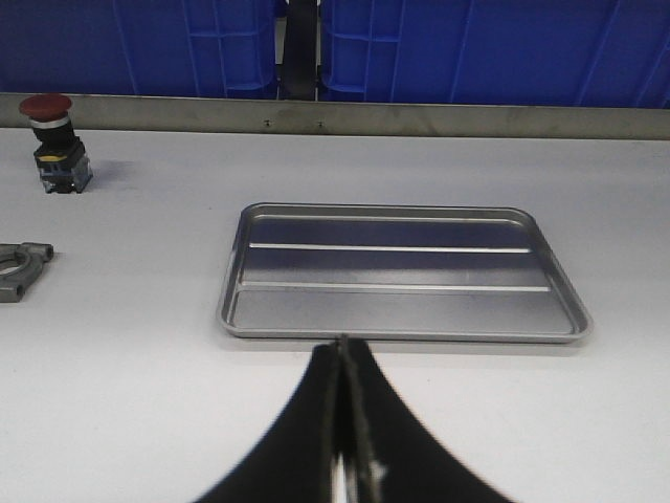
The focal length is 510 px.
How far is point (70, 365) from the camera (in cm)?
30.0
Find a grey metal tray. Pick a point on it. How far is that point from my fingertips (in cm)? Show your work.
Where the fingertips would meet: pixel (345, 381), depth ~ 11.7 cm
Grey metal tray: pixel (319, 271), depth ~ 37.1 cm
Forward = object depth - fingertip depth = 37.1 - 11.7 = 25.4 cm
Right of the fingertips ~ -1.2 cm
Down from the fingertips ~ -0.9 cm
Distance = sqrt(forward**2 + right**2 + down**2) = sqrt(25.4**2 + (-1.2)**2 + (-0.9)**2) = 25.4 cm
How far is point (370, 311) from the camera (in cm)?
34.0
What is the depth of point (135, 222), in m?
0.42
